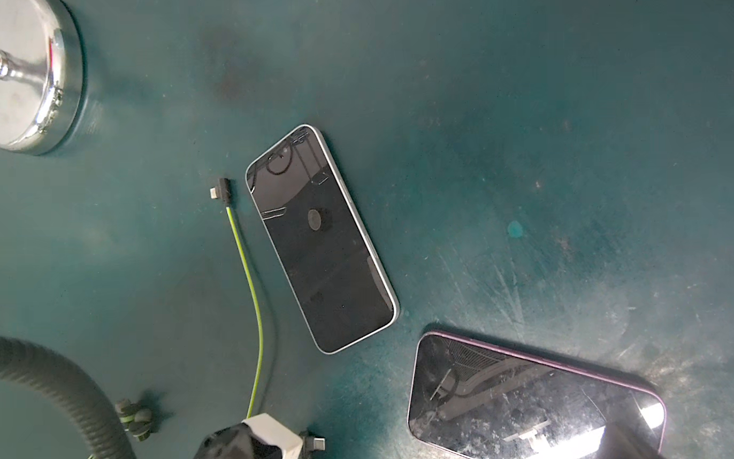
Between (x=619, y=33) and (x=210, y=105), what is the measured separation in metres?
0.307

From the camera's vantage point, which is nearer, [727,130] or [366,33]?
[727,130]

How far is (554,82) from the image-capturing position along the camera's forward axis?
8.21 inches

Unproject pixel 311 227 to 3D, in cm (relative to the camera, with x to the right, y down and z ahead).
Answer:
(-3.9, -0.2, 28.0)

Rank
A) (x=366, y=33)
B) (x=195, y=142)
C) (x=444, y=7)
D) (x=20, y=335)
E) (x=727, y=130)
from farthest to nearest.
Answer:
(x=20, y=335) → (x=195, y=142) → (x=366, y=33) → (x=444, y=7) → (x=727, y=130)

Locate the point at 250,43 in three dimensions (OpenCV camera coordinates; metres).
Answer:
(-0.090, -0.139, 0.310)

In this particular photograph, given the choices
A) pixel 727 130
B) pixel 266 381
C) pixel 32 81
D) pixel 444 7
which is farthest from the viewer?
pixel 32 81

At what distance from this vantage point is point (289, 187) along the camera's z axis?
28.9 centimetres

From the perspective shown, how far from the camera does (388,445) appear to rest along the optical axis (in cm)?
25.6

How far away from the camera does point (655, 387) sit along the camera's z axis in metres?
0.183

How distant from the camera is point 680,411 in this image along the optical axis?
0.579 ft

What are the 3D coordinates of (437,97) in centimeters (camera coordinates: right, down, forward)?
(4.9, -8.3, 24.1)

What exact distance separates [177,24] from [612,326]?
405mm

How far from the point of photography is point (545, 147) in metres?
0.211

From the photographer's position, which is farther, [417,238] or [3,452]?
[3,452]

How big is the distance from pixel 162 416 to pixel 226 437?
32.2 cm

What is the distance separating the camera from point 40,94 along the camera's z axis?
39.1 centimetres

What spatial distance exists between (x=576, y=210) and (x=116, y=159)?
404 millimetres

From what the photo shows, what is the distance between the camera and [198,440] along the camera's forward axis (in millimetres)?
337

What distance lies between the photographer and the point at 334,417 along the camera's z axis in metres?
0.276

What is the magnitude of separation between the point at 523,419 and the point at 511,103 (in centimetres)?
18.6

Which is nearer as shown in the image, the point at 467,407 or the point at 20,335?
the point at 467,407

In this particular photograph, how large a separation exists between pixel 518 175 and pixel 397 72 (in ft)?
0.354
